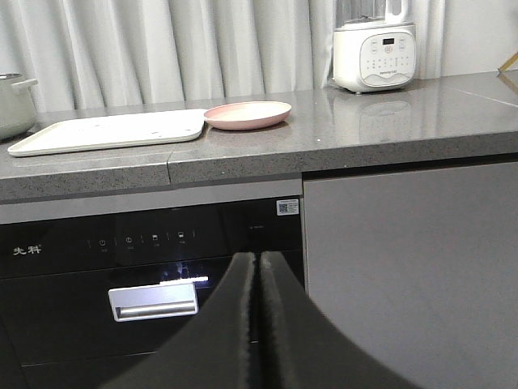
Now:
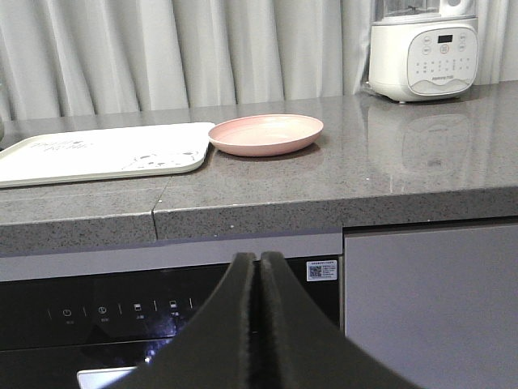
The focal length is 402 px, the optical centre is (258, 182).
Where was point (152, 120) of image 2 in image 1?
[153, 110]
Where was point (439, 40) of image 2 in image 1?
[384, 43]
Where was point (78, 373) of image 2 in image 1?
[109, 291]
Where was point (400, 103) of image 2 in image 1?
[356, 93]
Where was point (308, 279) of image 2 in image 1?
[278, 213]
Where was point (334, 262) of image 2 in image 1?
[296, 200]
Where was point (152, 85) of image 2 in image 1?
[153, 82]
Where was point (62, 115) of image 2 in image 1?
[76, 108]
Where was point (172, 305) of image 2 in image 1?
[180, 235]
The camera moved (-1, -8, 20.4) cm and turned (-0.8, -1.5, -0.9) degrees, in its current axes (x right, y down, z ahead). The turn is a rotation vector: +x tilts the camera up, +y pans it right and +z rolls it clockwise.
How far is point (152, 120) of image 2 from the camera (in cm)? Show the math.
Match in image 1: (153, 110)
Lens distortion: small
Without the rotation = (153, 110) rotated by (0.8, 1.5, 0.9) degrees = (165, 103)
Shift in y = 103 − 120 = -17 px
Pixels from centre = 103 − 182 = -79 px
Depth = (focal length × move down − pixels from centre × move ahead) ÷ shift = (402 × (-8) − (-79) × 20.4) ÷ (-17) = (-3216 − (-1611.6)) ÷ (-17) = -1604.4 ÷ (-17) = 94.4 cm
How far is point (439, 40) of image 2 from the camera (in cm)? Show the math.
Match in image 1: (384, 43)
Lens distortion: small
Without the rotation = (384, 43) rotated by (0.8, 1.5, 0.9) degrees = (399, 38)
Shift in x = 399 − 439 = -40 px
Pixels from centre = 399 − 258 = 141 px
Depth = (focal length × move right − pixels from centre × move ahead) ÷ shift = (402 × (-1) − 141 × 20.4) ÷ (-40) = (-402 − 2876.4) ÷ (-40) = -3278.4 ÷ (-40) = 82.0 cm
